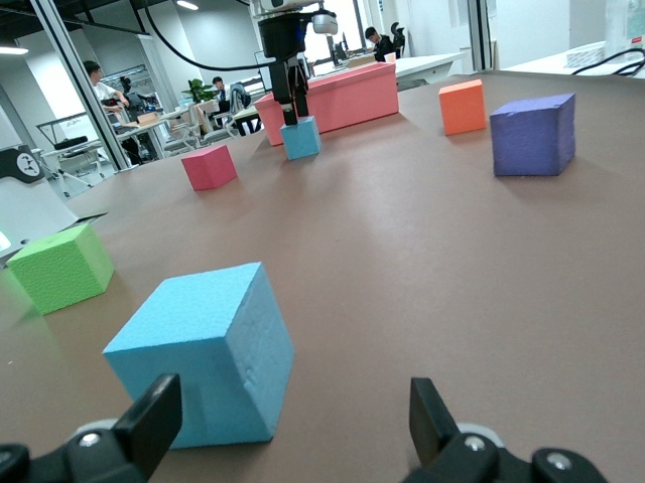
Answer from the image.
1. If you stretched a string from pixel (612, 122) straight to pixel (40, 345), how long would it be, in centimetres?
roughly 63.2 centimeters
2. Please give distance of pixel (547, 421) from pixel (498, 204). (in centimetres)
roughly 21.9 centimeters
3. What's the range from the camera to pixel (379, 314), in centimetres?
roughly 24.2 centimeters
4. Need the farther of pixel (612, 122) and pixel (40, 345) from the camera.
pixel (612, 122)
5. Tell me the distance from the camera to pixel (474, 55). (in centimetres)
roughly 116.8 centimeters
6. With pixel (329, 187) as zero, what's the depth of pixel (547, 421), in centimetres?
roughly -36.0 centimeters
